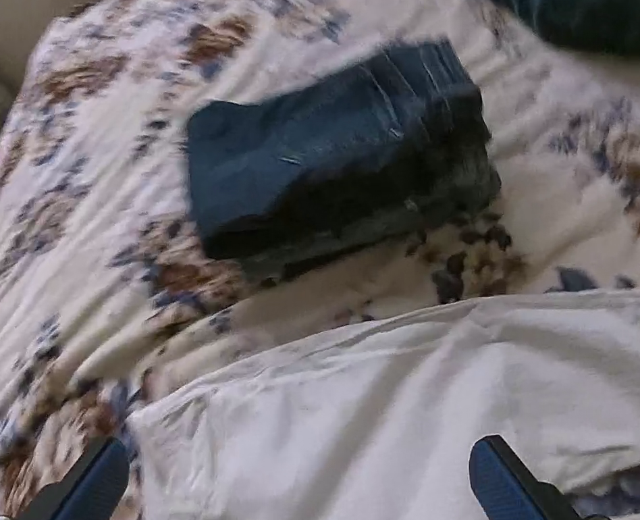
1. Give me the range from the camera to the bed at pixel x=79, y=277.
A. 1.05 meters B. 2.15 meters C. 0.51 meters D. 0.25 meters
C. 0.51 meters
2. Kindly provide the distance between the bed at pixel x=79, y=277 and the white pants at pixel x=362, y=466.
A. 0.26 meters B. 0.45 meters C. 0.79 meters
B. 0.45 meters
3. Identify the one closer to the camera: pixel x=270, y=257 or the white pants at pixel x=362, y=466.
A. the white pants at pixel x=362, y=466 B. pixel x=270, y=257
A. the white pants at pixel x=362, y=466
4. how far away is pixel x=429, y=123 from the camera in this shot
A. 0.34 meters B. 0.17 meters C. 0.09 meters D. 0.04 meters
A. 0.34 meters
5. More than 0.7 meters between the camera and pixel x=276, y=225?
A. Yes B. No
B. No
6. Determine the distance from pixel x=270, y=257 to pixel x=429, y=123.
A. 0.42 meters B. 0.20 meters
B. 0.20 meters
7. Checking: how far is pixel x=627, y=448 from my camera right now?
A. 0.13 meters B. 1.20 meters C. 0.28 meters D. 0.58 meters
C. 0.28 meters
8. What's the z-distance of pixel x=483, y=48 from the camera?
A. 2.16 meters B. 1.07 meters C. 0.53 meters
C. 0.53 meters
